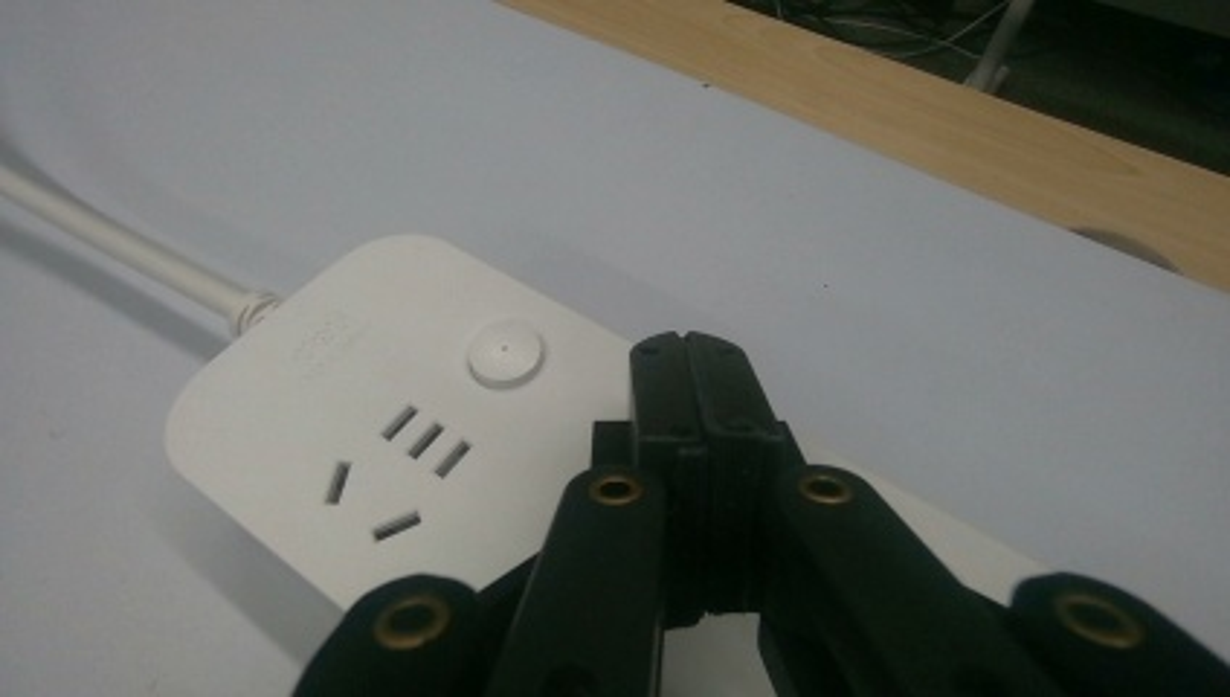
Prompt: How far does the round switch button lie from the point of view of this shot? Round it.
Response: 0.12 m

